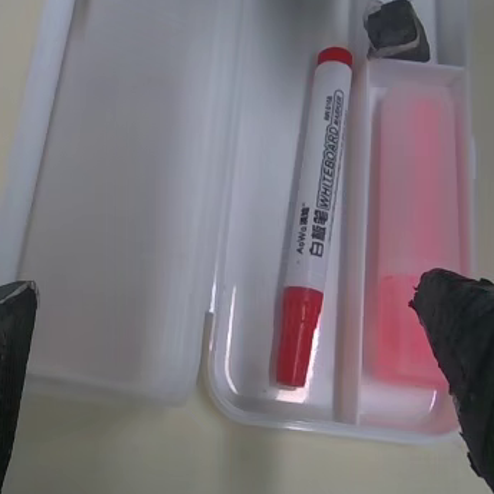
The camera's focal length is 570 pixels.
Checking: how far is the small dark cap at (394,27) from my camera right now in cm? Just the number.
21.9
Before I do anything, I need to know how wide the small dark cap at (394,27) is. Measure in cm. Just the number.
2.0
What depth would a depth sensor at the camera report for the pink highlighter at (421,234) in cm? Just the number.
19.7
